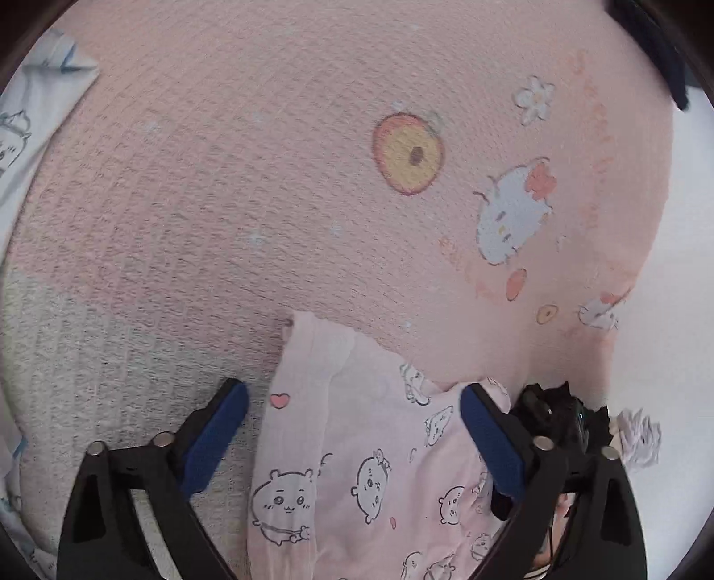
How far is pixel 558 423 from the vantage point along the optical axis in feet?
0.975

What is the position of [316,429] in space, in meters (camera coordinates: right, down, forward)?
(-0.016, 0.055, 0.106)

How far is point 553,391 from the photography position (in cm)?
36.2

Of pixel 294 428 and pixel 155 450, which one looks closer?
pixel 155 450

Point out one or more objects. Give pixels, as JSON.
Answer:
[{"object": "white printed cloth", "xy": [27, 125]}, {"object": "pink cartoon-print garment", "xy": [371, 469]}, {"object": "pink waffle-weave blanket", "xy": [268, 179]}]

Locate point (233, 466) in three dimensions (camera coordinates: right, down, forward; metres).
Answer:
(-0.062, 0.085, 0.111)

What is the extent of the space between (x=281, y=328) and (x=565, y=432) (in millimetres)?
417

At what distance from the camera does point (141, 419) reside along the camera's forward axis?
80 mm

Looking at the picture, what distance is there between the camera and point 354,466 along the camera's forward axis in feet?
0.441

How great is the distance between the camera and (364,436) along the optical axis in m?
0.142

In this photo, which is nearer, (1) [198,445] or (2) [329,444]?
(1) [198,445]

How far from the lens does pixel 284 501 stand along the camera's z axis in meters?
0.085

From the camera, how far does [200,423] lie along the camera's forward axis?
0.069m

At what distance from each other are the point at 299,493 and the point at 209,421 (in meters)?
0.051

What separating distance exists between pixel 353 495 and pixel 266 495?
0.217 ft

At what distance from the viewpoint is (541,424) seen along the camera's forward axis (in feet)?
1.033

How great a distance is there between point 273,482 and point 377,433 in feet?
0.258

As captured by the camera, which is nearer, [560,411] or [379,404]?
[379,404]
